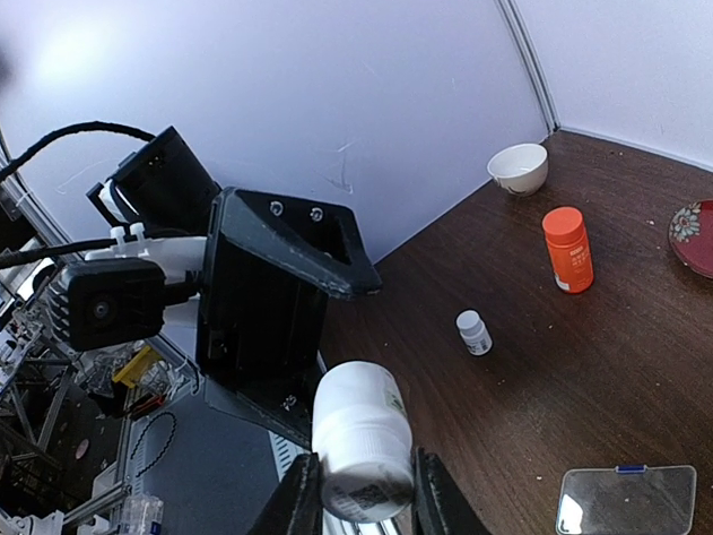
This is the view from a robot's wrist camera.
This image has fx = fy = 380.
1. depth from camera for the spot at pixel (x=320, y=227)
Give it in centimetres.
17.9
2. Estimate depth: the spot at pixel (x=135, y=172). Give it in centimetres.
20.2
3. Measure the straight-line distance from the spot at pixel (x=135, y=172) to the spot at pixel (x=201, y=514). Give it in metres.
0.538
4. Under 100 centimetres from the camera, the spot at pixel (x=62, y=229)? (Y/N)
Y.
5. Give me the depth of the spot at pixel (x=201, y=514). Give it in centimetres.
48.4
